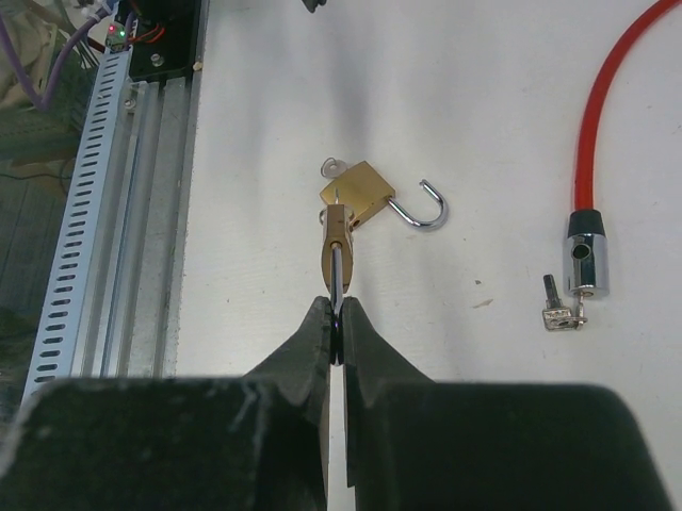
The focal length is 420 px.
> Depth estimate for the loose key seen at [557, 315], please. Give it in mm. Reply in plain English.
Roughly 282 mm.
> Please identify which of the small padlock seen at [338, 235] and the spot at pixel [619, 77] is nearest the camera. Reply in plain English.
The small padlock seen at [338, 235] is closer to the camera.
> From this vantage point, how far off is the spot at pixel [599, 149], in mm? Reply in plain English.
About 329 mm from the camera.
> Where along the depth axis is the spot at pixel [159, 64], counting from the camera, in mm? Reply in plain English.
Its depth is about 437 mm.
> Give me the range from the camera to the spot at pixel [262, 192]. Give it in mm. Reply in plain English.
That's 361 mm.
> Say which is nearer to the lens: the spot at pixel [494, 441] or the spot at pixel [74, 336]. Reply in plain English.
Closer: the spot at pixel [494, 441]
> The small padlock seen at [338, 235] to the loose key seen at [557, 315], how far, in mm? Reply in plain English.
Around 195 mm, point to point.
